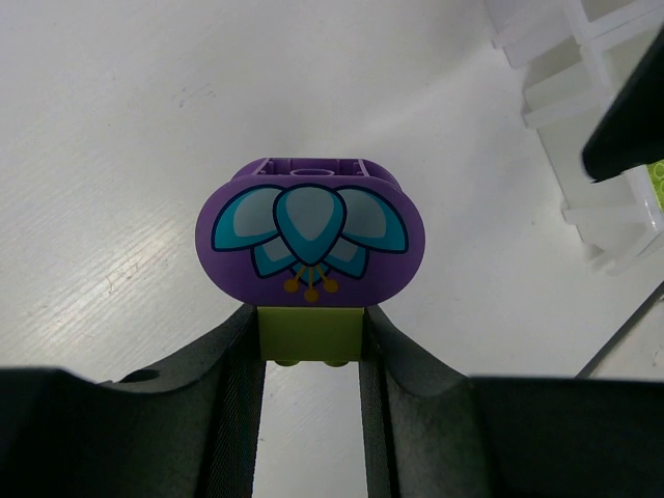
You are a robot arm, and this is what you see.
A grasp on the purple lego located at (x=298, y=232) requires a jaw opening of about 63 millimeters.
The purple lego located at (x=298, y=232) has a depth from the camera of 112 millimeters.
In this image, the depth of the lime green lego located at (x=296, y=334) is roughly 124 millimeters.
